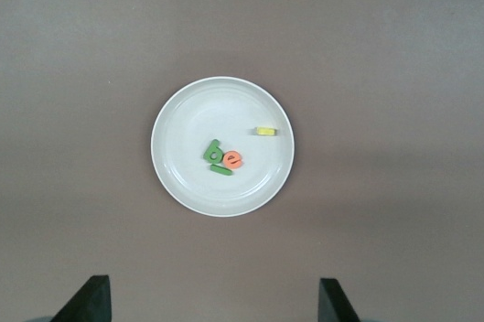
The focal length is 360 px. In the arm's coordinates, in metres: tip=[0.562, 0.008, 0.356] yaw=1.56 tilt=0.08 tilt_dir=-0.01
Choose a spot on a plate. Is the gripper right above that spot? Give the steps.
Plate: pixel (221, 109)
Where the gripper would land: (230, 151)
Gap right in the image: about -0.011 m
Gap up in the image: about 0.060 m
Image right, in the arm's axes = (cos(yaw), sin(yaw)) = (cos(1.56), sin(1.56)) = (0.011, 1.000)
Image up, in the arm's axes = (-sin(yaw), cos(yaw)) = (-1.000, 0.011)
Move = gap right * image right + gap up * image up = -0.011 * (0.011, 1.000) + 0.060 * (-1.000, 0.011) = (-0.060, -0.010) m
New position = tip + move = (0.562, 0.008) + (-0.060, -0.010) = (0.502, -0.002) m
Length of the move = sqrt((-0.060)^2 + (-0.010)^2) = 0.061 m
Lined up (within 0.02 m)? 0.061 >= 0.02, so no
